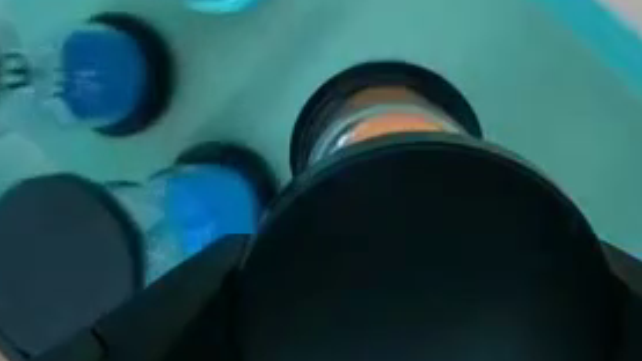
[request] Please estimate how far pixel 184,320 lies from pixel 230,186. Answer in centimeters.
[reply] 18.1 centimeters
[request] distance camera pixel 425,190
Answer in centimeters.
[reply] 8.8 centimeters
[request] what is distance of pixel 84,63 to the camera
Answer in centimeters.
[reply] 24.8 centimeters
